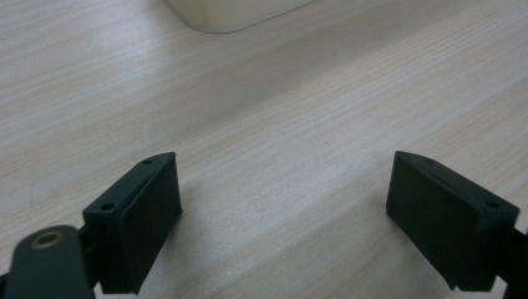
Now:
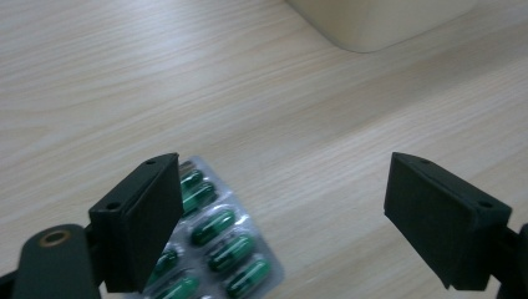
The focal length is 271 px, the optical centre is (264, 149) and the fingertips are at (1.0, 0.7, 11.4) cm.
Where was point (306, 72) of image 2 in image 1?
[139, 64]
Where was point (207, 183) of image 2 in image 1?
out of view
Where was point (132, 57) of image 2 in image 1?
out of view
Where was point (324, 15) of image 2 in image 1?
out of view
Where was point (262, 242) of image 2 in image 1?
out of view
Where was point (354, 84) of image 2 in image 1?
[199, 74]
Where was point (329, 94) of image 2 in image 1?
[161, 90]
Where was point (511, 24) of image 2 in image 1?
out of view
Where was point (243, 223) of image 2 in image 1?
out of view
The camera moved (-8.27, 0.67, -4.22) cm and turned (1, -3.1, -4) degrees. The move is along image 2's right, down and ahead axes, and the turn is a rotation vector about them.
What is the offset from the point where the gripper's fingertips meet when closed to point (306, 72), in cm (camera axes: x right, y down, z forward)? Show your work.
Match in image 1: (139, 64)
Lens distortion: small
Corrected for the turn = (139, 64) rotated by (-1, 3.1, 4) degrees = (163, 63)
Parallax in x = 163 − 306 = -143 px
Pixels from centre = 163 − 264 = -101 px
Depth = (focal length × move right − pixels from centre × move ahead) / parallax = (271 × (-8.27) − (-101) × (-4.22)) / (-143) = (-2241.17 − 426.22) / (-143) = -2667.39 / (-143) = 18.7 cm
Right of the camera = (x − centre x) × depth / focal length = (306 − 264) × 18.7 / 271 = 2.9 cm
Down from the camera = (y − centre y) × depth / focal length = (72 − 149) × 18.7 / 271 = -5.3 cm
From the fingertips = (right, down, depth) − fingertips = (2.9, -5.3, 18.7) − (1.0, 0.7, 11.4) = (1.9, -6.0, 7.3) cm
Between the fingers? no
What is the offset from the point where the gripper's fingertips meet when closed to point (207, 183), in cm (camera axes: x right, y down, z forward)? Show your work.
Match in image 1: out of view, so can't triangulate
Estimated depth ≈ 13.4 cm
Right of the camera = (x − centre x) × depth / focal length = (207 − 264) × 13.4 / 271 = -2.8 cm
Down from the camera = (y − centre y) × depth / focal length = (183 − 149) × 13.4 / 271 = 1.7 cm
From the fingertips = (right, down, depth) − fingertips = (-2.8, 1.7, 13.4) − (1.0, 0.7, 11.4) = (-3.8, 1.0, 2.0) cm
Between the fingers? no
